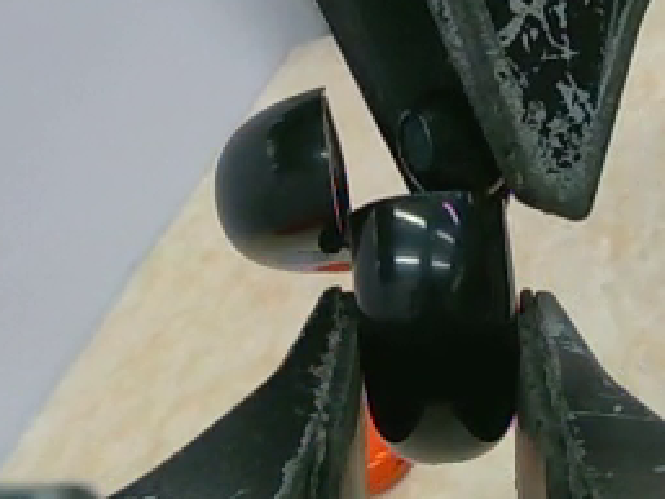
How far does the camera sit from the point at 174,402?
65.0 centimetres

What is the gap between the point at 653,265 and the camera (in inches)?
18.61

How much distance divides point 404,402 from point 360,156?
0.612 meters

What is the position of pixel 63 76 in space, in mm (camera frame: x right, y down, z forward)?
(-203, -133, 791)

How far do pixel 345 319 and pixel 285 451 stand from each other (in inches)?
1.80

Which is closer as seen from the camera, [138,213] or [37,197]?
[37,197]

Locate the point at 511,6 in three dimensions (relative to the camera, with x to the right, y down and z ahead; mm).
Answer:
(22, -29, 119)

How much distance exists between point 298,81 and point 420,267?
2.615ft

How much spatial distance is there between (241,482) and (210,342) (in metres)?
0.592

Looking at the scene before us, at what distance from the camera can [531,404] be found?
0.122 m

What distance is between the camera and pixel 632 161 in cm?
53.7

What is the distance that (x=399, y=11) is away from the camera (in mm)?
136

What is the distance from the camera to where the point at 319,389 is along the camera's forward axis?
0.111 meters

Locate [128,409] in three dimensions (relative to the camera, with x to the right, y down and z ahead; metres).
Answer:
(-0.130, 0.102, 0.676)

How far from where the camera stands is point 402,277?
0.121 m

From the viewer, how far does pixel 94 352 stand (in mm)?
763

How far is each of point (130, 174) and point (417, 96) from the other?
2.344ft

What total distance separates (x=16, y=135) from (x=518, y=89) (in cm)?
69.1

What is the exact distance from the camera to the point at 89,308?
2.598ft
